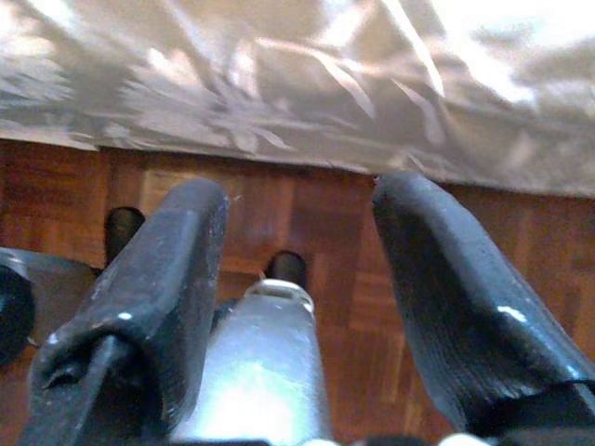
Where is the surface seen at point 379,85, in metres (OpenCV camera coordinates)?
(0.059, -0.097, 0.269)

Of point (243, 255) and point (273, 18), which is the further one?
point (243, 255)

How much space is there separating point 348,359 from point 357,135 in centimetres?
48.7

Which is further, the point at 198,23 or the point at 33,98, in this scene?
the point at 33,98

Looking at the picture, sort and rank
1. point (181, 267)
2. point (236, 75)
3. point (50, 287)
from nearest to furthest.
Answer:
point (181, 267), point (236, 75), point (50, 287)

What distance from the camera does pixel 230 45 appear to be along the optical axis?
25.1cm

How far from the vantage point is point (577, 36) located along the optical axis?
0.23 m

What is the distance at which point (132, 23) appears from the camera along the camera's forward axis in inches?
9.65

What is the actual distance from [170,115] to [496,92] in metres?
0.26

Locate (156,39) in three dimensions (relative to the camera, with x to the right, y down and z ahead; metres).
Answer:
(-0.094, -0.122, 0.251)

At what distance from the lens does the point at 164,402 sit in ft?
0.21

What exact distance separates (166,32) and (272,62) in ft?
0.23

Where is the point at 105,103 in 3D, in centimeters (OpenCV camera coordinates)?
(-16.3, -10.0, 31.9)

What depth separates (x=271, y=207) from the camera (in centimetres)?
67.1

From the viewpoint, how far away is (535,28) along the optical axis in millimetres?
233

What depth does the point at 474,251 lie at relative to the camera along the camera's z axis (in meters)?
0.06

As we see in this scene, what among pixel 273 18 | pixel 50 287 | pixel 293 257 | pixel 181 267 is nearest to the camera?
pixel 181 267

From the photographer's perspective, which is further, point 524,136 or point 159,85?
point 524,136

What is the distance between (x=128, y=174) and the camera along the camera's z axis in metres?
0.66

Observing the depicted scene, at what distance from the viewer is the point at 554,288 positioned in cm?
70.0

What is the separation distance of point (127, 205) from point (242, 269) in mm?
232

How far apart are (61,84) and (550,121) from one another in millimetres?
378

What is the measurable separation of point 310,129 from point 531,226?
1.777 ft
